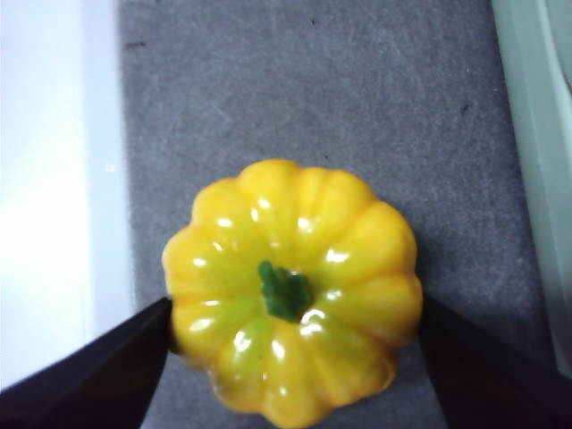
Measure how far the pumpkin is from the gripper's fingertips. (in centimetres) 2.4
